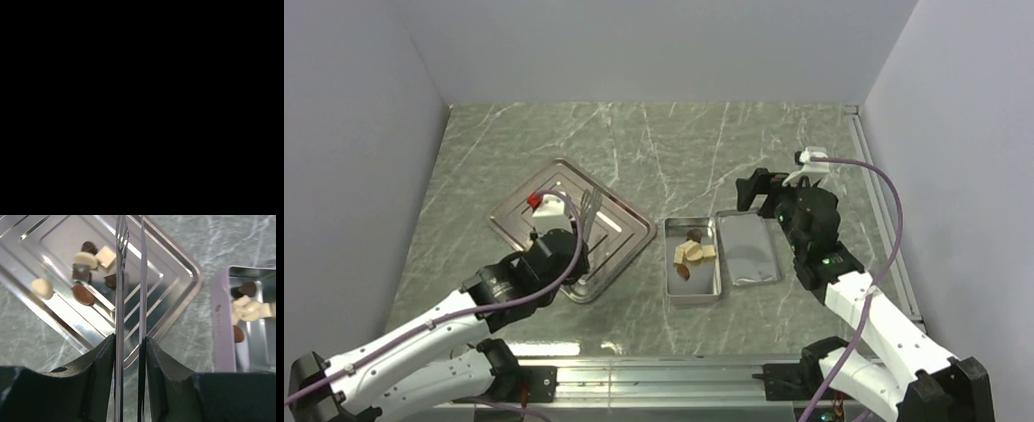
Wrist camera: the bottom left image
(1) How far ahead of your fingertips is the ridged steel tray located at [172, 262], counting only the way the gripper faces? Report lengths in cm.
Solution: 20.6 centimetres
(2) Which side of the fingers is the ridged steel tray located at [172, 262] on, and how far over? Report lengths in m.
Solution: Right: 0.070 metres
